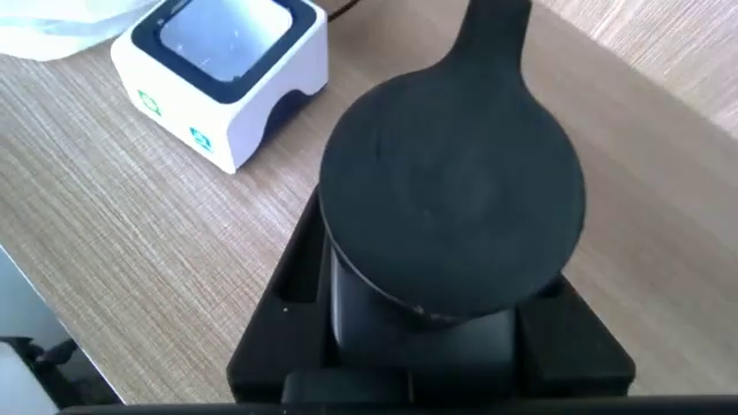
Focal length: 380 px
depth at point (706, 125):
0.32 m
distance camera to point (669, 228):
0.28 m
more distant of point (103, 269) / point (609, 125):
point (609, 125)
range to point (194, 244):
0.24 m
